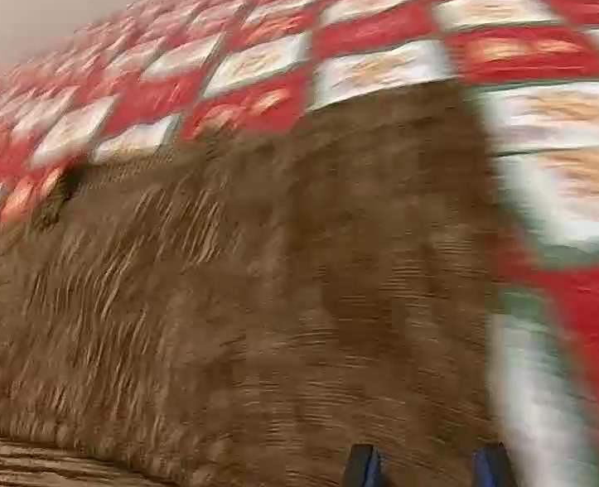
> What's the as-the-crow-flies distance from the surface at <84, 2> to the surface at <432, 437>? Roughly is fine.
89in.
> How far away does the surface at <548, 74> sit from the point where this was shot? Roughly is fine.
10in.
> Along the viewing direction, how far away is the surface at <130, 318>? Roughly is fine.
8in.
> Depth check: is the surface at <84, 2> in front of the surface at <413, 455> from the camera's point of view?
No.
